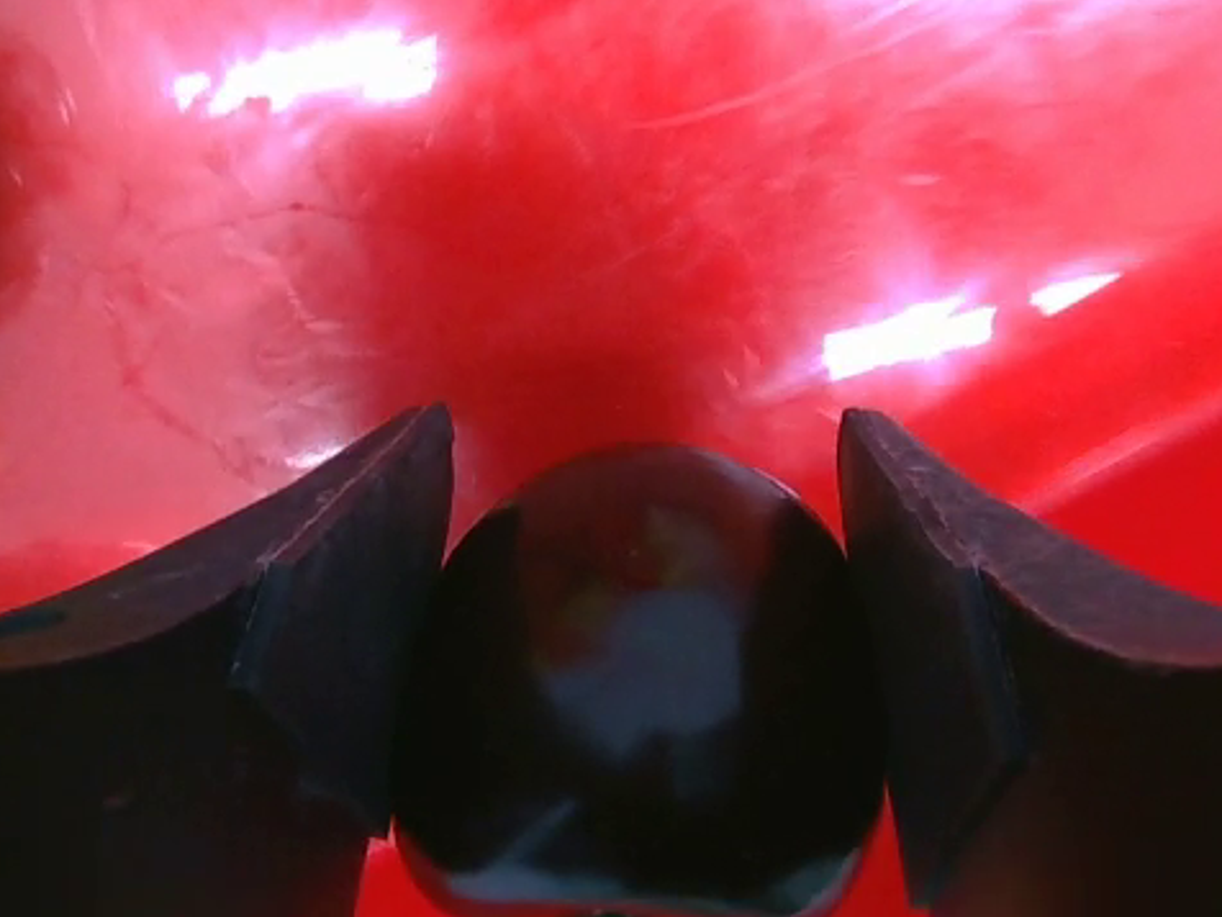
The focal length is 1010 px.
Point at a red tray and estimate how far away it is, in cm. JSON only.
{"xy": [627, 150], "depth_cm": 16.5}
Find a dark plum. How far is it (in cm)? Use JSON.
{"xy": [627, 689], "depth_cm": 10.6}
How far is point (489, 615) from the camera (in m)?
0.117
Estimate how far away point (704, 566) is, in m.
0.116
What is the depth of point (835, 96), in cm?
16.9
